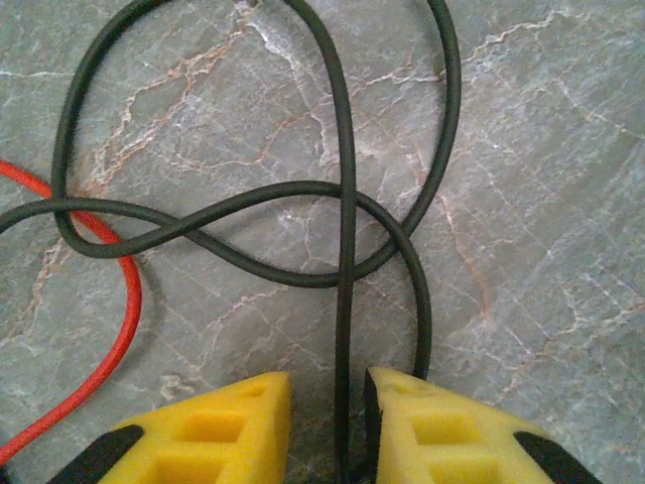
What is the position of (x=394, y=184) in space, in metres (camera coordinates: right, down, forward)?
(0.018, -0.014, 0.094)

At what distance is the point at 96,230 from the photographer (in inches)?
3.81

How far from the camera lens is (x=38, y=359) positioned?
3.94 inches

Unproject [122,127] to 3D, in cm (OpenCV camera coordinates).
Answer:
(-4.9, -2.9, 9.9)

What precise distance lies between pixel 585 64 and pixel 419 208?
51mm

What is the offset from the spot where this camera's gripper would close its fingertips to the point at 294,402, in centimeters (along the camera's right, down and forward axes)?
(-0.7, 0.4, 0.2)

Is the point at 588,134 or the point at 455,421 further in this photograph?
the point at 588,134

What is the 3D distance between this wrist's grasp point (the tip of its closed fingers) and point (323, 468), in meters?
0.020

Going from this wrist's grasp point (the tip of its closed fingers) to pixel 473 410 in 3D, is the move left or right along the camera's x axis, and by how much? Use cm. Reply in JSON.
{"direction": "right", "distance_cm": 2.6}

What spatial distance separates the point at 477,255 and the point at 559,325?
2.5 centimetres

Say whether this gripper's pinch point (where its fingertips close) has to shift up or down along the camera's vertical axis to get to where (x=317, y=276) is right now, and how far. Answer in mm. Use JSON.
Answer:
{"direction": "up", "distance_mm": 27}

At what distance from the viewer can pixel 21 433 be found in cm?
9.6

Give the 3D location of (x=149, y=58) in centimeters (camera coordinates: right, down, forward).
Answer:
(-4.2, -4.6, 9.8)

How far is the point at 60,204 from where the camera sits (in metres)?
0.093

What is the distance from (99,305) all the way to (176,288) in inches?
0.81

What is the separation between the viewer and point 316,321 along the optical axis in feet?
0.313

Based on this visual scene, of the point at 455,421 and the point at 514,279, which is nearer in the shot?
the point at 455,421

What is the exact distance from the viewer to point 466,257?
0.093 metres

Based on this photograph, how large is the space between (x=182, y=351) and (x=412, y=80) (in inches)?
3.39

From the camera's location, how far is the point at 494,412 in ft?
0.226

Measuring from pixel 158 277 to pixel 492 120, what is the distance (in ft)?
0.292

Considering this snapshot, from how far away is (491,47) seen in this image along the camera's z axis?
9.3 cm

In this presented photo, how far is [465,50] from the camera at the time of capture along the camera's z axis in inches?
3.66

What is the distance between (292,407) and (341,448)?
0.048 feet

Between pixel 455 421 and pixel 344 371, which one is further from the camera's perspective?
pixel 344 371
